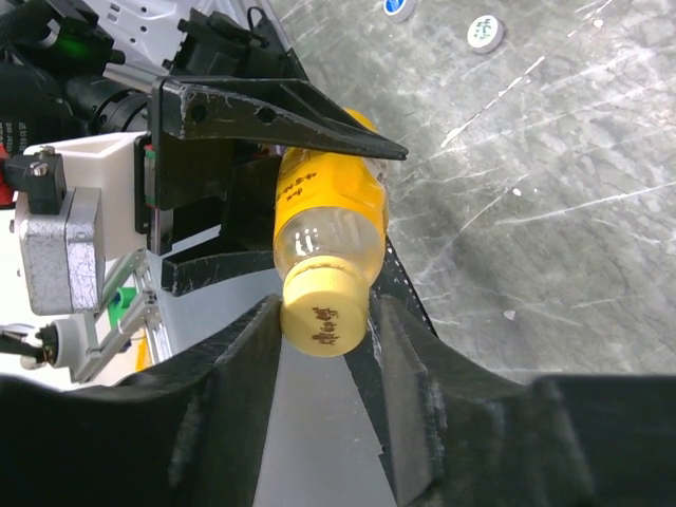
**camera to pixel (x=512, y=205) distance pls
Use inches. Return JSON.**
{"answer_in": 14.2}

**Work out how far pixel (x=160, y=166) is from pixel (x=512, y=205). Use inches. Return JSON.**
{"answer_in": 11.4}

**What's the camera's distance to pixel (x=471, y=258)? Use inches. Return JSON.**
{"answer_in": 15.1}

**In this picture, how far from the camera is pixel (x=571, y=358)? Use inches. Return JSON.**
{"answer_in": 12.8}

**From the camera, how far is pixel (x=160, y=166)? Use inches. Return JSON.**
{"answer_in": 7.2}

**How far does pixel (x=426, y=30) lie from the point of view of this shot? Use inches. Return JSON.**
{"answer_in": 16.9}

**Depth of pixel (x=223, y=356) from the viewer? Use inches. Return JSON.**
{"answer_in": 3.5}

